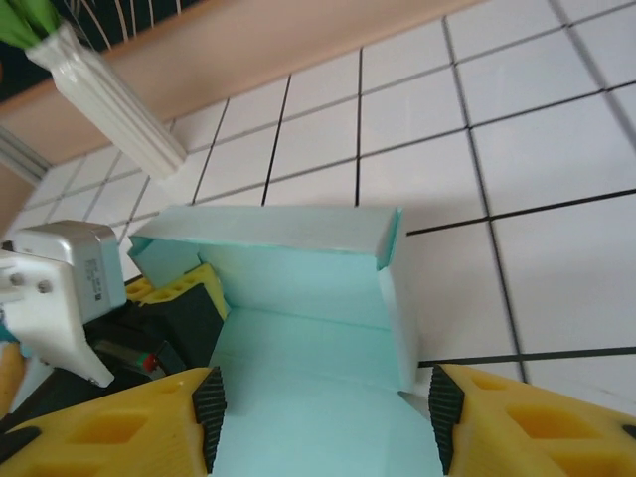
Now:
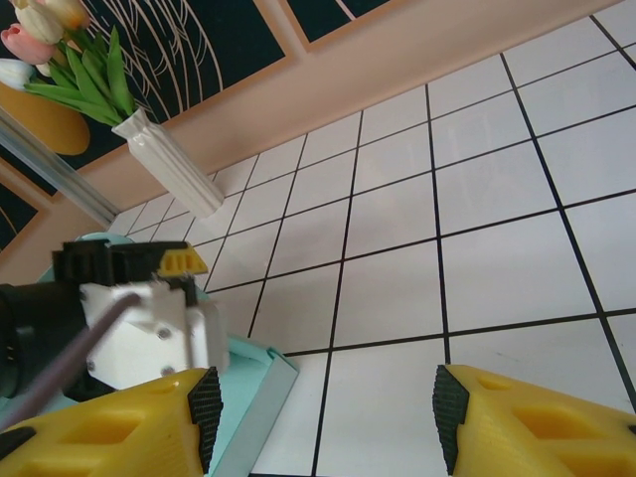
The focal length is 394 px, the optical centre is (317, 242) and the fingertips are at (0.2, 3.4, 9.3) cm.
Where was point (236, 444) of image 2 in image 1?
out of view
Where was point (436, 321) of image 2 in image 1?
[503, 338]
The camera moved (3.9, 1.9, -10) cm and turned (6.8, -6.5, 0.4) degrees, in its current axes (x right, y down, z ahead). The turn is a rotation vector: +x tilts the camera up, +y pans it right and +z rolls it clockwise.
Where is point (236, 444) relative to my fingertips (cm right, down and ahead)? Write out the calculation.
In image 1: out of view, so can't triangulate
Depth by eye ≈ 28.7 cm
Right of the camera ≈ -6.0 cm
Down from the camera ≈ 14.9 cm
From the fingertips = (right, down, depth) − fingertips = (-6.0, 14.9, 28.7) − (0.2, 3.4, 9.3) = (-6.2, 11.5, 19.4) cm
Between the fingers? no
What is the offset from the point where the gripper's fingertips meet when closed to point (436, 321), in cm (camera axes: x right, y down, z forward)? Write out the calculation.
In image 1: (503, 338)
Lens distortion: small
Corrected for the turn = (503, 338) rotated by (-6.8, 6.5, -0.4) degrees = (571, 396)
Shift in x = 571 − 436 = 135 px
Pixels from centre = 571 − 317 = 254 px
Depth = (focal length × move right − pixels from centre × move ahead) / shift = (394 × 3.9 − 254 × (-10)) / 135 = (1536.6 − (-2540)) / 135 = 4076.6 / 135 = 30.2 cm
Right of the camera = (x − centre x) × depth / focal length = (436 − 317) × 30.2 / 394 = 9.1 cm
Down from the camera = (y − centre y) × depth / focal length = (321 − 242) × 30.2 / 394 = 6.1 cm
From the fingertips = (right, down, depth) − fingertips = (9.1, 6.1, 30.2) − (0.2, 3.4, 9.3) = (8.9, 2.7, 20.9) cm
Between the fingers? no
